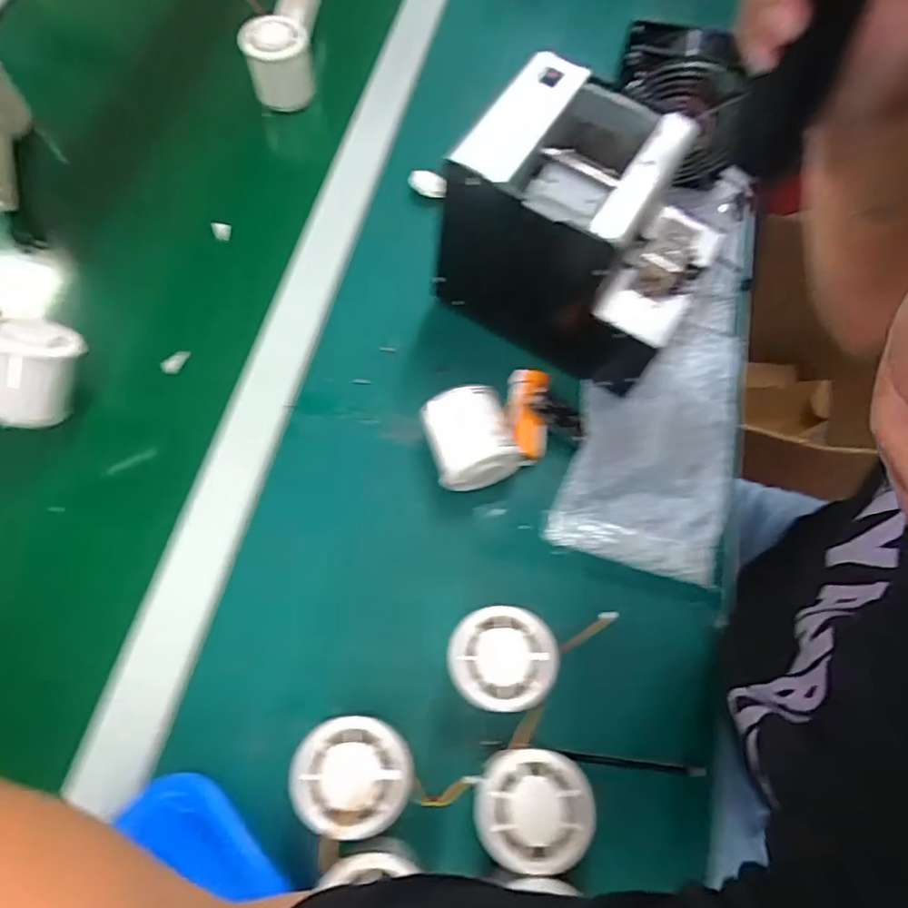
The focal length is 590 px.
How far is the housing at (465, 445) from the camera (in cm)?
43.2
